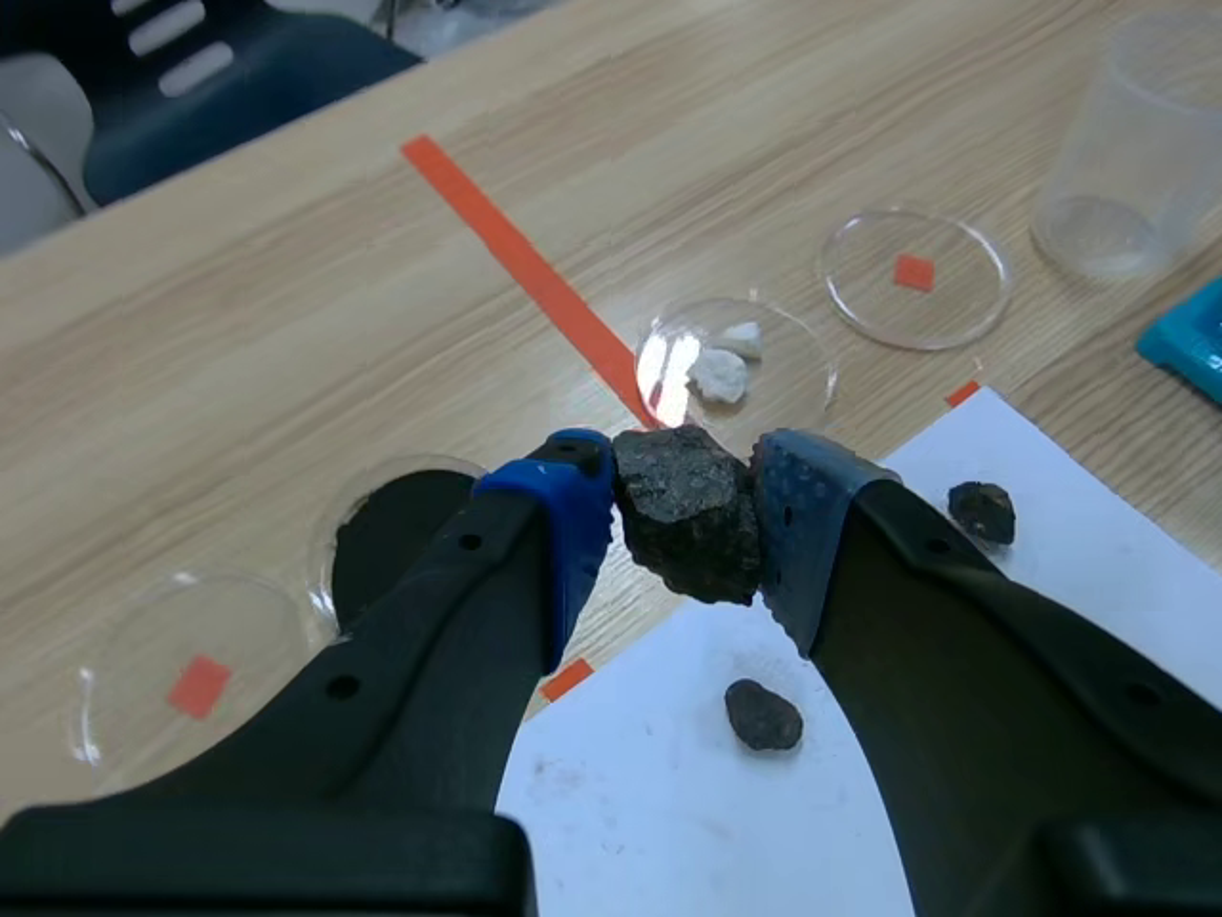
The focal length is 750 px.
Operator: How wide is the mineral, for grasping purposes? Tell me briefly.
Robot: Approximately 2.5 cm.
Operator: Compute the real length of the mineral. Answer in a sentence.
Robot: It's 3.6 cm long.
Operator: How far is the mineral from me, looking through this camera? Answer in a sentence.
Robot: The mineral sits about 14.5 cm away.
